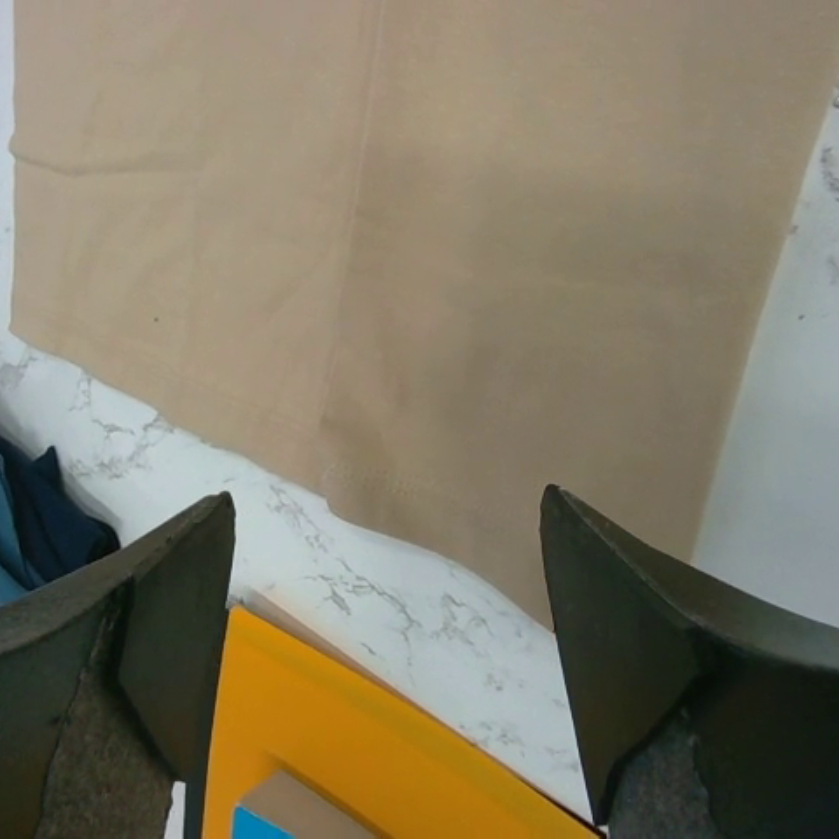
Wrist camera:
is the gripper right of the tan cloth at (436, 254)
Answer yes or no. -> no
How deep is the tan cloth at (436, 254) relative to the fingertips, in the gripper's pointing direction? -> Close to 3.9 in.
